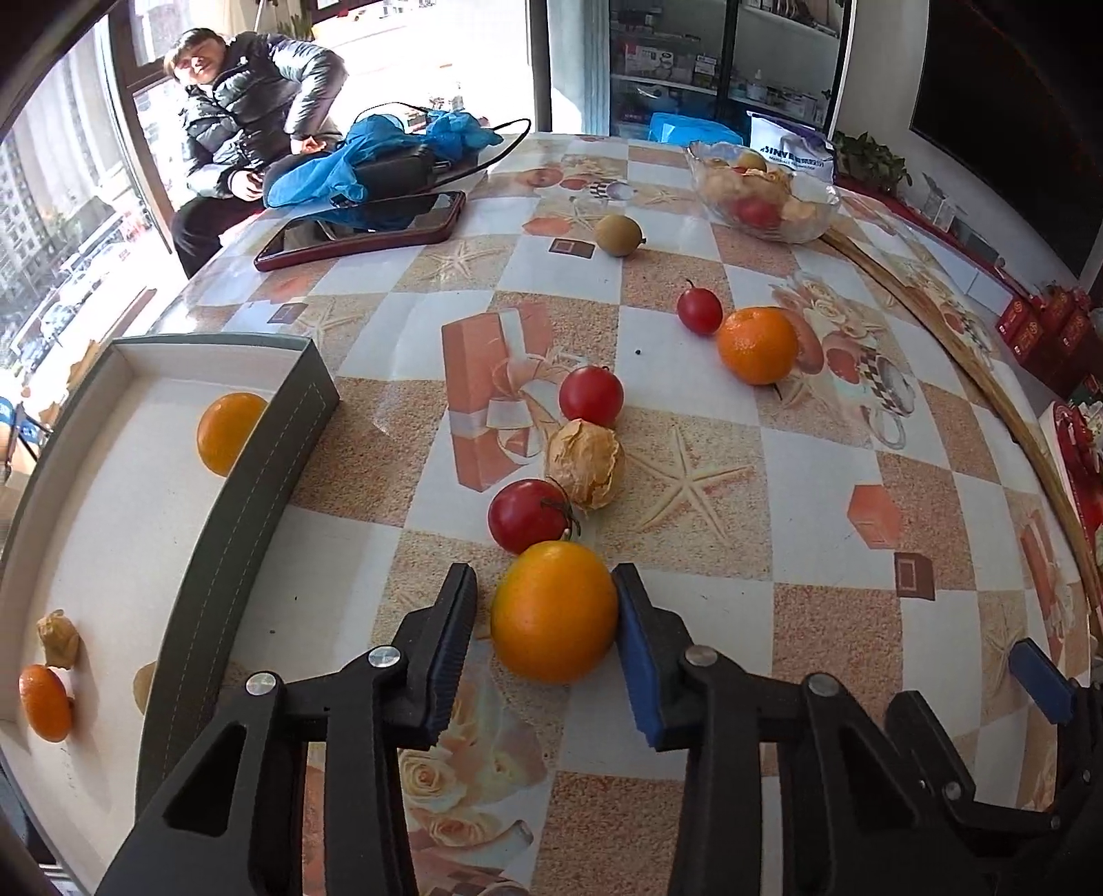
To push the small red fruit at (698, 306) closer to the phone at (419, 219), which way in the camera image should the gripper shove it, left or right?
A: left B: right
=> A
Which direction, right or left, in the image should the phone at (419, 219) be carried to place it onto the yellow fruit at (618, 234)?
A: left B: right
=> B
